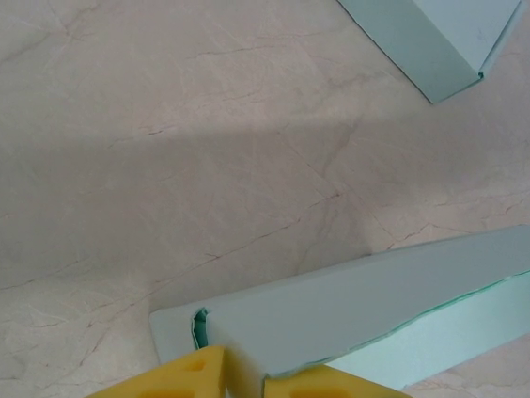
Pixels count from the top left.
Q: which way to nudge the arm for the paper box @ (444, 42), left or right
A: Right.
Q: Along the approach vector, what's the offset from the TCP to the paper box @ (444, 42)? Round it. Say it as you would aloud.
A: Twenty-two centimetres.
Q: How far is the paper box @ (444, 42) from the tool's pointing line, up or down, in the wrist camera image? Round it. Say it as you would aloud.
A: Up by eight centimetres.
